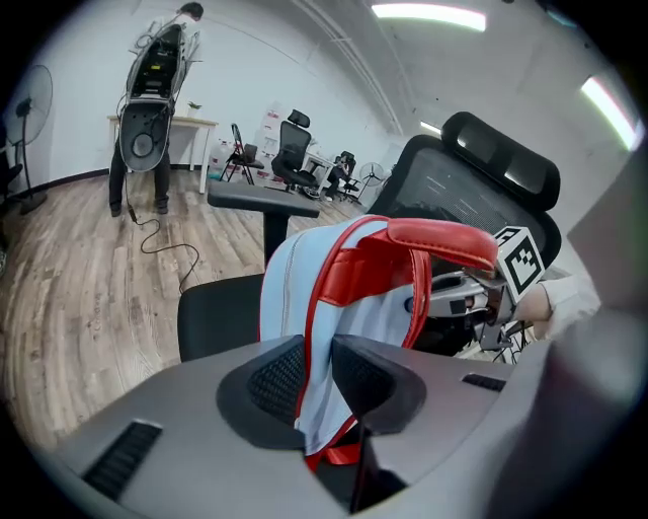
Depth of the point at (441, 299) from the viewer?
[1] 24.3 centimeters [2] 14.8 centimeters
2
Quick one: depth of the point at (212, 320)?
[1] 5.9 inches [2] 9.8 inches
2
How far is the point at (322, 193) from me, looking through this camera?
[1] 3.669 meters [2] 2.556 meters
1
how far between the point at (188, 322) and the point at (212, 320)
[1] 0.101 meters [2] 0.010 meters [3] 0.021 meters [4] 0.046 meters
4
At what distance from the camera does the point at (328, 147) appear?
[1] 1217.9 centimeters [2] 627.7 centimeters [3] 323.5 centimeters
3
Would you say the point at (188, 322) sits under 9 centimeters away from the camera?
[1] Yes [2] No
2
